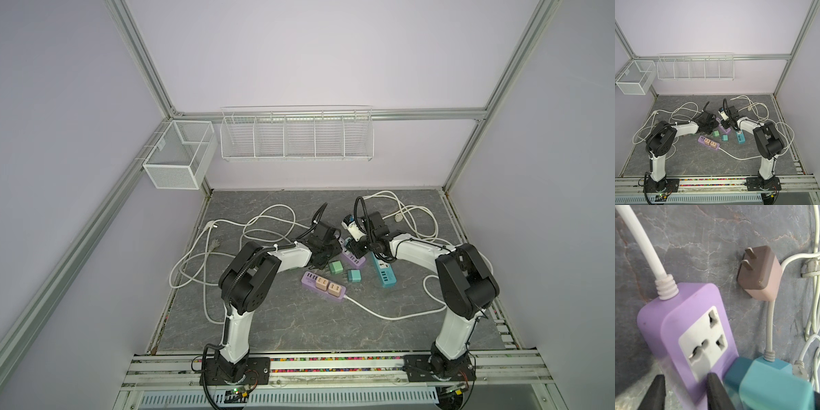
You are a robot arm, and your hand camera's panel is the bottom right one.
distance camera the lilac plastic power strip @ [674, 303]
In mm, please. 80 mm
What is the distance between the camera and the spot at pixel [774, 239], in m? 0.23 m
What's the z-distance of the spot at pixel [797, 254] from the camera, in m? 0.29 m
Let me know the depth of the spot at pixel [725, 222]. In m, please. 0.15 m
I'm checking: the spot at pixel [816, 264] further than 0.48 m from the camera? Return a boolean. False
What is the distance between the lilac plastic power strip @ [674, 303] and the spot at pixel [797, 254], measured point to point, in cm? 27 cm
